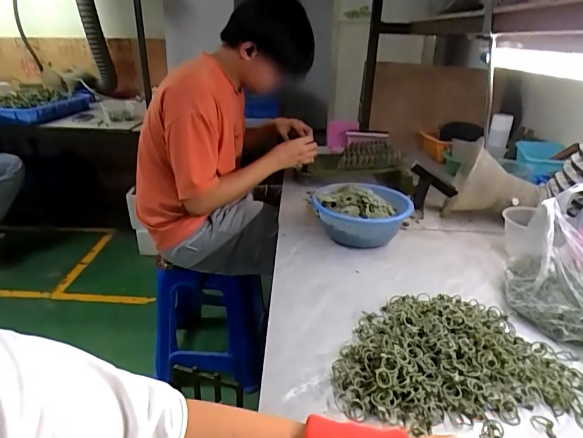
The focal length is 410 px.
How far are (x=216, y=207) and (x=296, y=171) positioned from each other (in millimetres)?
267

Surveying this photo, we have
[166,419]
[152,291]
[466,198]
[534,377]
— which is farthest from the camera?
[152,291]

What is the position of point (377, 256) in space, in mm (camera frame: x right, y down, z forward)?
(187, 82, 880)

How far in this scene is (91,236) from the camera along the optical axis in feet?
8.054

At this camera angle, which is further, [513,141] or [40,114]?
[40,114]

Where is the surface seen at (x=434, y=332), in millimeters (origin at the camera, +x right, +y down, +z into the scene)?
(210, 166, 595)

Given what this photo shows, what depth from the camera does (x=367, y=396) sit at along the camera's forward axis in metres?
0.522

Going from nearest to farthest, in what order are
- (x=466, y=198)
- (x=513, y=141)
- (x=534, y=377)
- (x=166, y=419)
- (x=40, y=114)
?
(x=166, y=419) → (x=534, y=377) → (x=466, y=198) → (x=513, y=141) → (x=40, y=114)

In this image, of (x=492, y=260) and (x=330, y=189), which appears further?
(x=330, y=189)

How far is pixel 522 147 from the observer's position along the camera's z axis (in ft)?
4.523

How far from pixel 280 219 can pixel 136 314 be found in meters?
1.247

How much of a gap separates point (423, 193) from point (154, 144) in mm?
761

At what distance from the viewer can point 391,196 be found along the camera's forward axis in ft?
3.251

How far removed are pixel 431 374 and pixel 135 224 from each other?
2.002 metres

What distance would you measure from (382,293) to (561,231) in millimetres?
323

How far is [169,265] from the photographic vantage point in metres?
1.300

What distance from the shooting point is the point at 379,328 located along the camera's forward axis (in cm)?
64.3

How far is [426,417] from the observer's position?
509mm

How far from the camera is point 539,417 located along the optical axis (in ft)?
1.685

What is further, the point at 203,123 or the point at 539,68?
the point at 203,123

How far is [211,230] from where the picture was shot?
3.806 feet

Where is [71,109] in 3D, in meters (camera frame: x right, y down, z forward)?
(-1.392, -0.693, 2.559)

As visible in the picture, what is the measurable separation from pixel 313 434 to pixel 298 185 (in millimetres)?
956
